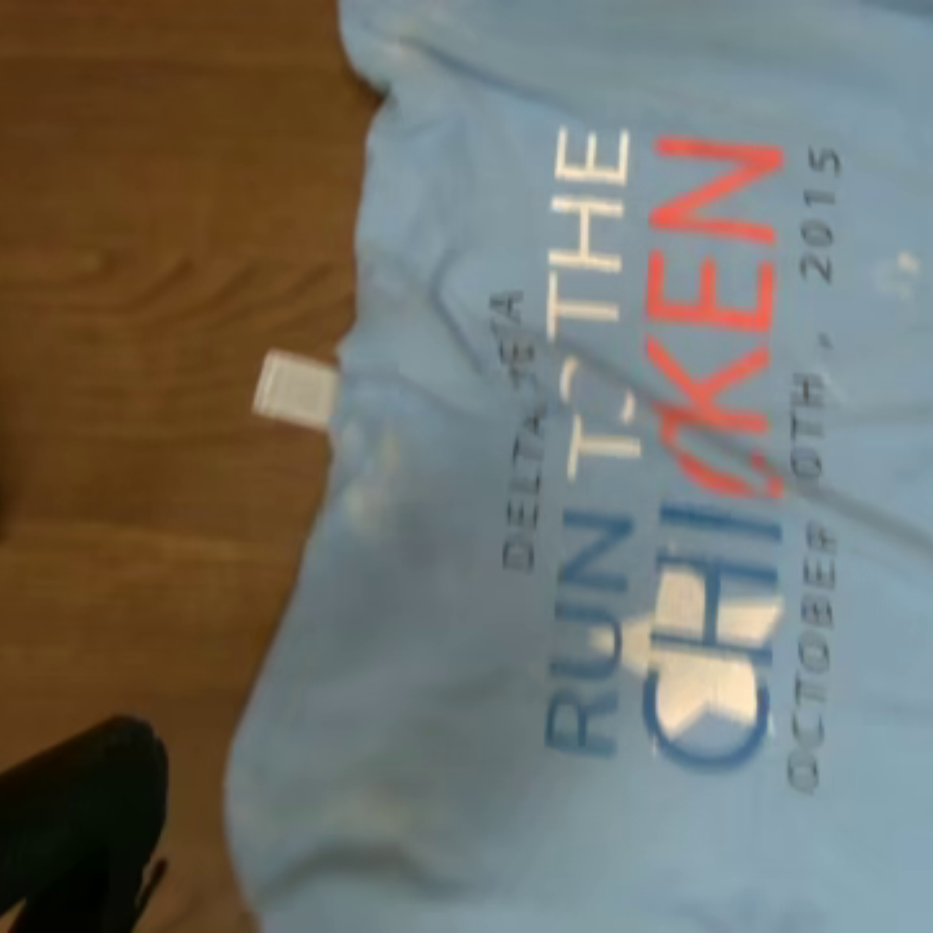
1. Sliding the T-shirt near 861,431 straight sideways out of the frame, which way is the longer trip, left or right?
Left.
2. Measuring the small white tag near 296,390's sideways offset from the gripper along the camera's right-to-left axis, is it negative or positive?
Positive.
